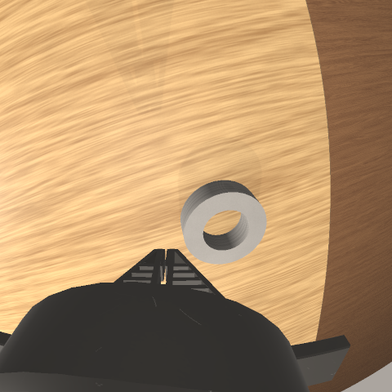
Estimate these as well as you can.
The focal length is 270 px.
From the wrist camera view, how far is the roll of tape seen at (231, 240) from the fingertips? Use a full sentence. -> The roll of tape seen at (231, 240) sits 0.063 metres from the gripper's fingertips.
